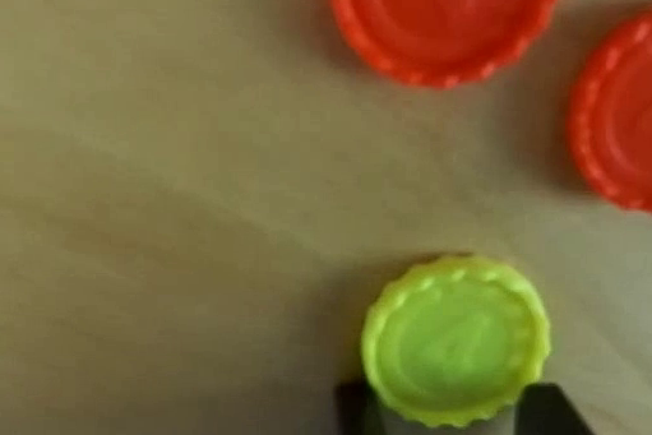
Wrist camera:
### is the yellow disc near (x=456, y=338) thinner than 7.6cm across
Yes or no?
yes

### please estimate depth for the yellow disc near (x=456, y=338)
about 15.9cm

